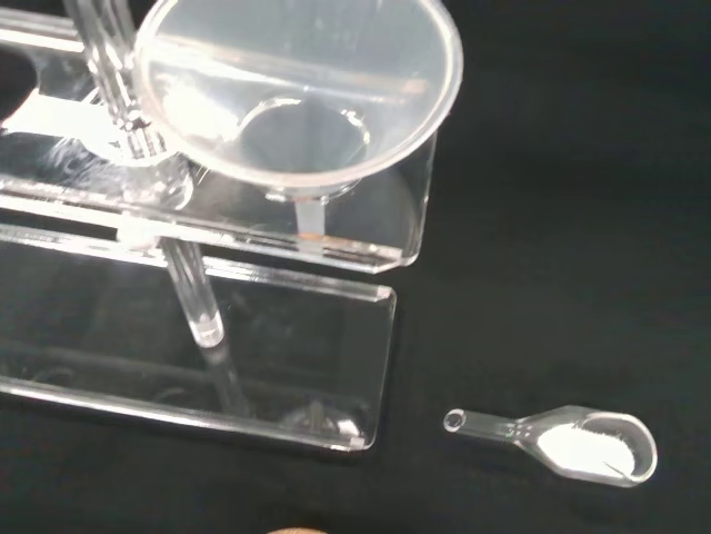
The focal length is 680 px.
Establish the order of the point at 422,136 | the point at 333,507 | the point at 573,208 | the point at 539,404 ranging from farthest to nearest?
the point at 573,208
the point at 539,404
the point at 333,507
the point at 422,136

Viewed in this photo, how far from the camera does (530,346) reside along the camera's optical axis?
0.385 m

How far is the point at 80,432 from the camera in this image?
0.350 m

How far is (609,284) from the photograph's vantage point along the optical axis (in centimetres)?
40.8

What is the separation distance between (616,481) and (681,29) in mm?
363

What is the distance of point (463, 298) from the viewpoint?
0.399 m

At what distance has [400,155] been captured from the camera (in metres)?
0.178

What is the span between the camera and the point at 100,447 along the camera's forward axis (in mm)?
347

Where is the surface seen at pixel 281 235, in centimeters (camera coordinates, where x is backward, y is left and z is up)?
(-21.0, 2.4, 1.0)

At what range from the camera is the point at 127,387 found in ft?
1.187

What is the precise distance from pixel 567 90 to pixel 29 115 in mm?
374

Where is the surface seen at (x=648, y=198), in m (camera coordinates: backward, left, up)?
(-0.442, -0.187, 0.045)

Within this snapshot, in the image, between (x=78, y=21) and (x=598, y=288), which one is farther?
(x=598, y=288)

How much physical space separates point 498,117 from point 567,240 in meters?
0.106

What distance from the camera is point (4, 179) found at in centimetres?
21.3

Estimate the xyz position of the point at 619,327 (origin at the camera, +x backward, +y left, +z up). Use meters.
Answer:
(-0.394, -0.150, -0.034)

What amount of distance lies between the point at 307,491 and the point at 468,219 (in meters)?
0.192

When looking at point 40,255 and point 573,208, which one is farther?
point 573,208

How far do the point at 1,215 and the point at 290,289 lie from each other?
0.182 m

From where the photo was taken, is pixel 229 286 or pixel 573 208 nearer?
pixel 229 286

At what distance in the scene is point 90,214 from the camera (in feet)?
0.705

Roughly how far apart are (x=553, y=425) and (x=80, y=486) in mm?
238

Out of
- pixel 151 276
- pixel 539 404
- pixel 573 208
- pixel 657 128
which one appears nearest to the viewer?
pixel 539 404
